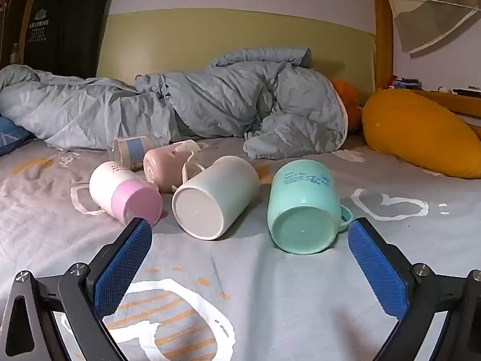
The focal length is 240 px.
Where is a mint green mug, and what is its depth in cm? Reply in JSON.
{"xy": [303, 208], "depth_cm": 22.9}
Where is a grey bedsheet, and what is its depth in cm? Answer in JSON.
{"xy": [289, 294], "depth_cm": 18.2}
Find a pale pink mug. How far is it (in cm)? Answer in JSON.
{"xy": [167, 166], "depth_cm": 36.7}
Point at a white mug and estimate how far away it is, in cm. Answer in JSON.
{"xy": [215, 199], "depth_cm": 25.2}
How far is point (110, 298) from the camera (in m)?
0.058
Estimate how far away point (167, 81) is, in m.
0.742
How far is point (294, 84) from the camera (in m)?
0.839
